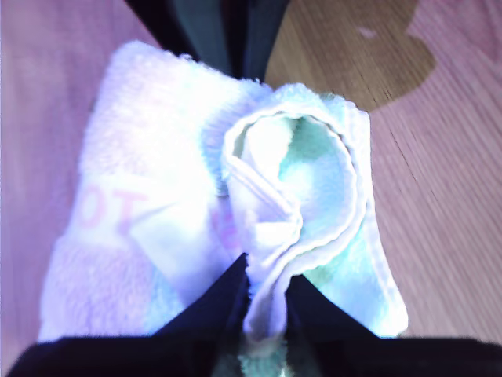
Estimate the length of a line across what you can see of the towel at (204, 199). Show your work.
Physical size ≈ 11.5 cm
Endpoints: (78, 190), (374, 213)
Apparent size = √((374 − 78)² + (213 − 190)²) = 297 px
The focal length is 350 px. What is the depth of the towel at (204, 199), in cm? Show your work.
Depth = focal length × physical size / apparent size = 350 × 11.5 / 297 = 13.6 cm
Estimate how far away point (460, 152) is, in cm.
17.5
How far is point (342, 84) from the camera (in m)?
0.185
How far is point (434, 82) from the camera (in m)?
0.189
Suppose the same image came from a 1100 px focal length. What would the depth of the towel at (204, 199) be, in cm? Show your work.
Depth = focal length × physical size / apparent size = 1100 × 11.5 / 297 = 42.6 cm
